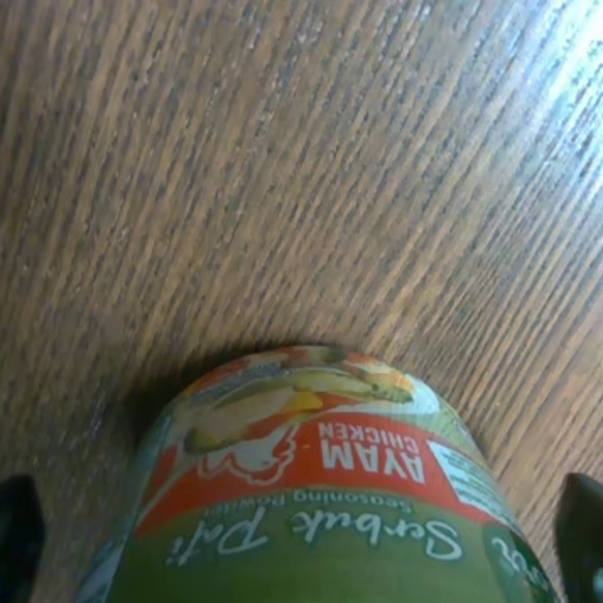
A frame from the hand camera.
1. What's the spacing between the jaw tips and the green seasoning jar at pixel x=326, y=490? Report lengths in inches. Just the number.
1.6
